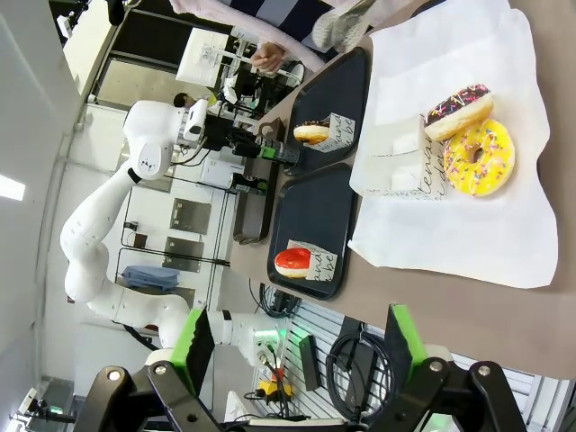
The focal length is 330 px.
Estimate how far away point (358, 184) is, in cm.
49.8
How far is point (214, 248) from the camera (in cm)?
428.6
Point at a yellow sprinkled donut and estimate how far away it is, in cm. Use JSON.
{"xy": [484, 143], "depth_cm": 30.2}
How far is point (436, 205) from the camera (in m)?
0.39
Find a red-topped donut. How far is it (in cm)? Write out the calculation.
Position in the image: (292, 261)
Edges: (292, 248), (292, 277)
Size in pixels = 277 − 248 = 29 px
True size ≈ 5.5 cm
Distance from the camera = focal length × true size / size in pixels = 330 × 5.5 / 29 = 62.6 cm
